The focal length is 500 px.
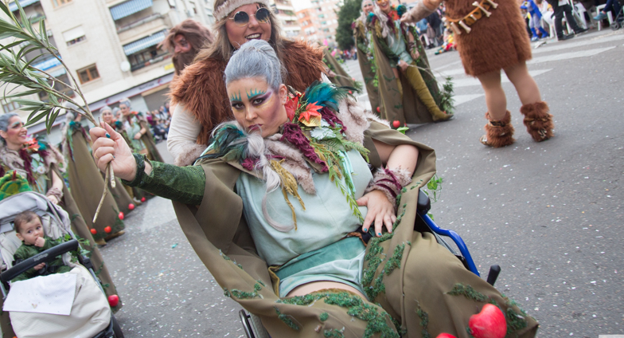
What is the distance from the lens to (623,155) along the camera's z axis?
4067mm

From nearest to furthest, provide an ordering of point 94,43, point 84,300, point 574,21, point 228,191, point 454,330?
point 454,330
point 228,191
point 84,300
point 574,21
point 94,43

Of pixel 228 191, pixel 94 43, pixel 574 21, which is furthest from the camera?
pixel 94 43

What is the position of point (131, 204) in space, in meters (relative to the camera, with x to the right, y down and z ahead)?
(-3.22, 0.63, 8.75)

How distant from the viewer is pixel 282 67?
2.62m

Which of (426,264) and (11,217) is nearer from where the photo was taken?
(426,264)

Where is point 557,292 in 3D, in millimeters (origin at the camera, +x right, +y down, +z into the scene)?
(1257, 634, 2753)

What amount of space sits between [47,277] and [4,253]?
634 mm

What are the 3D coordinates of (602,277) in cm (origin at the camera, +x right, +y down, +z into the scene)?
(147, 55, 273)

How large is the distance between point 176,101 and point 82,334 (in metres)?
1.72

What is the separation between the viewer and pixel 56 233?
3870 mm

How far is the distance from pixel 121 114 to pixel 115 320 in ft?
20.0

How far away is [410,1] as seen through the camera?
162ft

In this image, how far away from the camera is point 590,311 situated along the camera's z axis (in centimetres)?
253

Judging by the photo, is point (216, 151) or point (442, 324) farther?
point (216, 151)

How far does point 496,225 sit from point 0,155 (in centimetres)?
410

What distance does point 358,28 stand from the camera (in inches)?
286

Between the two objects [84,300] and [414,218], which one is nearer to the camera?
[414,218]

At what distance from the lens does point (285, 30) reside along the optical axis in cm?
308

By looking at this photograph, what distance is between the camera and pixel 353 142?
7.72 ft

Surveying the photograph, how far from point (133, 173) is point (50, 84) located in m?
0.51

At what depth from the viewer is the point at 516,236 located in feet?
11.5

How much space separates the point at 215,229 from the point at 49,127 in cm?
85
